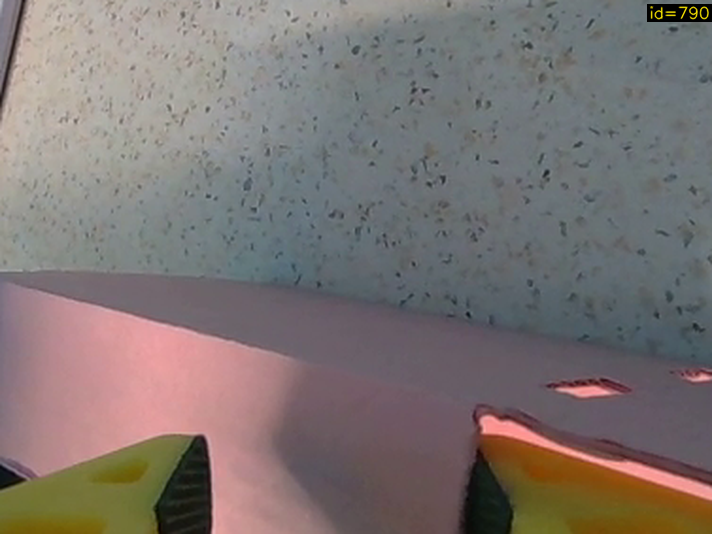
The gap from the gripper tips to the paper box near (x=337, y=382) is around 1.1 cm.
